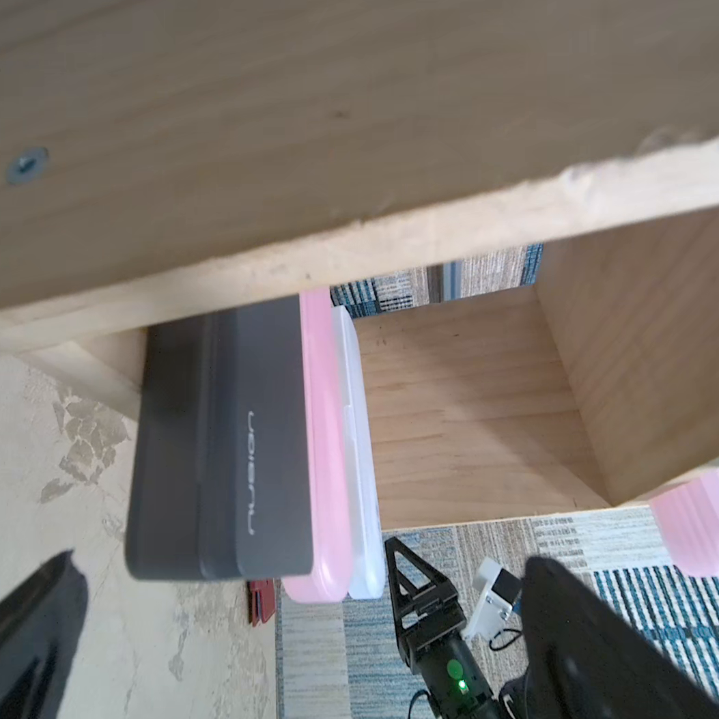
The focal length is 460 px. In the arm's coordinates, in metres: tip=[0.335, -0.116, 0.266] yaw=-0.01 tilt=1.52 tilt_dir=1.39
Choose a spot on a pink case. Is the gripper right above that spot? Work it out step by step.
Pink case: pixel (708, 540)
Spot straight below the gripper: (240, 589)
Offset right in the image: about 0.223 m
Offset up in the image: about 0.094 m
Image right, in the arm's axes = (cos(yaw), sin(yaw)) = (cos(-0.01), sin(-0.01)) = (1.000, -0.010)
Image up, in the arm's axes = (-sin(yaw), cos(yaw)) = (0.010, 1.000)
Move = offset right * image right + offset up * image up = 0.223 * (1.000, -0.010) + 0.094 * (0.010, 1.000) = (0.224, 0.092) m
New position = tip + move = (0.335, -0.116) + (0.224, 0.092) = (0.559, -0.024) m
Length of the move = sqrt(0.224^2 + 0.092^2) = 0.242 m
Lined up (within 0.02 m)? 0.242 >= 0.02, so no
